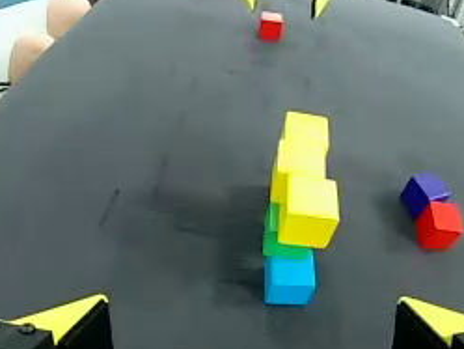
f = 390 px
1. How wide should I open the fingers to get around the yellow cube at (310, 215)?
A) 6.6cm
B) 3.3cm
B)
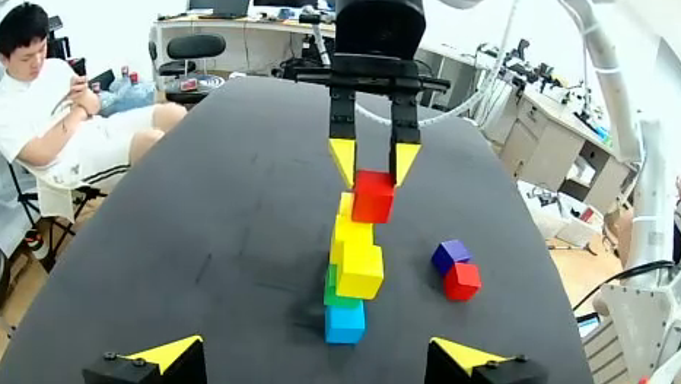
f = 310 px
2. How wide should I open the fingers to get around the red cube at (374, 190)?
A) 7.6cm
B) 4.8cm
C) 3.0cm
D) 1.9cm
C)
